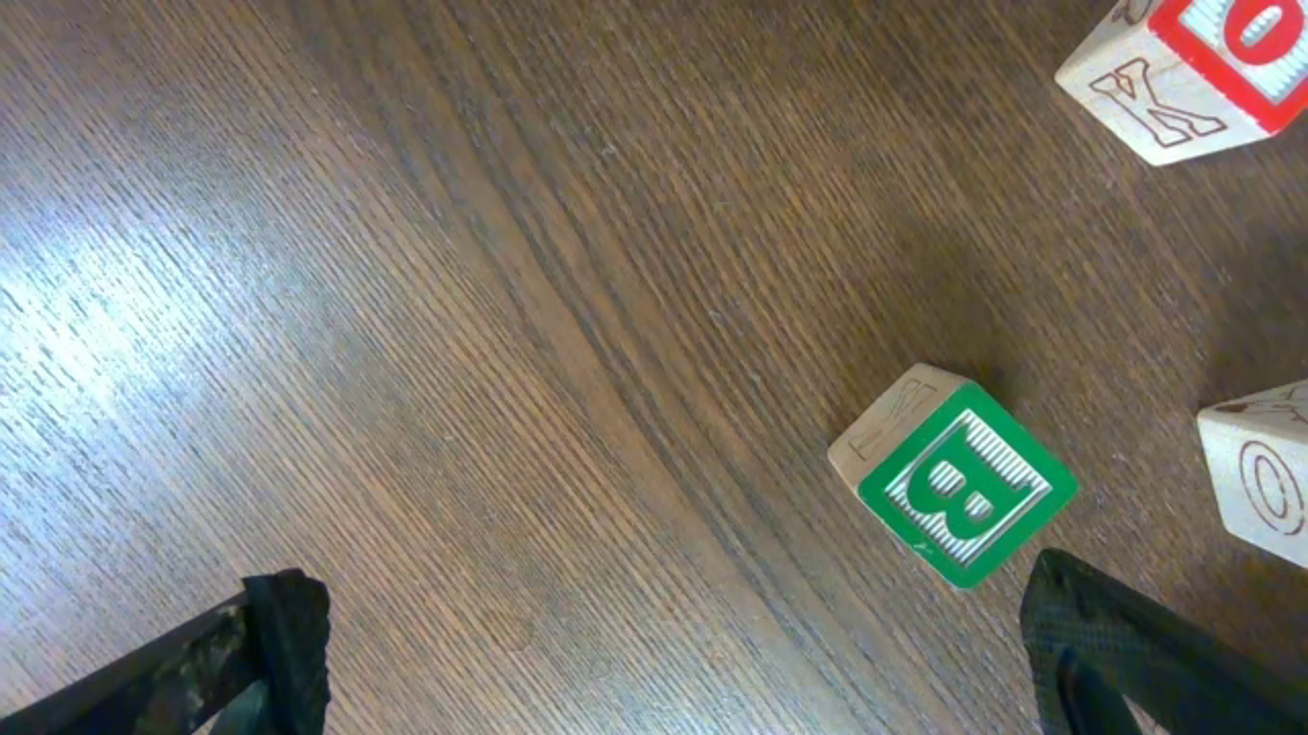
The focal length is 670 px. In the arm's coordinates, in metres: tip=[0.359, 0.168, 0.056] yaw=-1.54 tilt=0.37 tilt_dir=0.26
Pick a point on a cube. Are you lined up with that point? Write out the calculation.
Cube: pixel (1251, 427)
Going straight down, the gripper lands at: (675, 484)
Gap right in the image ≈ 0.119 m
Gap up in the image ≈ 0.019 m
Image right, in the arm's axes = (cos(yaw), sin(yaw)) = (cos(-1.54), sin(-1.54)) = (0.031, -1.000)
Image up, in the arm's axes = (-sin(yaw), cos(yaw)) = (1.000, 0.031)
Move = gap right × image right + gap up × image up = 0.119 × (0.031, -1.000) + 0.019 × (1.000, 0.031) = (0.023, -0.118) m
Goal = tip + move = (0.359, 0.168) + (0.023, -0.118) = (0.382, 0.050) m
Distance to move = √(0.023² + (-0.118)²) = 0.120 m
Lined up (within 0.02 m)? 0.120 ≥ 0.02, so no
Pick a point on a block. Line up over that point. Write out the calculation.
Block: pixel (1188, 70)
Going straight down, the gripper lands at: (675, 484)
Gap right in the image ≈ 0.092 m
Gap up in the image ≈ 0.086 m
Image right, in the arm's axes = (cos(yaw), sin(yaw)) = (cos(-1.54), sin(-1.54)) = (0.031, -1.000)
Image up, in the arm's axes = (-sin(yaw), cos(yaw)) = (1.000, 0.031)
Move = gap right × image right + gap up × image up = 0.092 × (0.031, -1.000) + 0.086 × (1.000, 0.031) = (0.089, -0.089) m
Goal = tip + move = (0.359, 0.168) + (0.089, -0.089) = (0.448, 0.079) m
Distance to move = √(0.089² + (-0.089)²) = 0.126 m
Lined up already (within 0.02 m)? 0.126 ≥ 0.02, so no
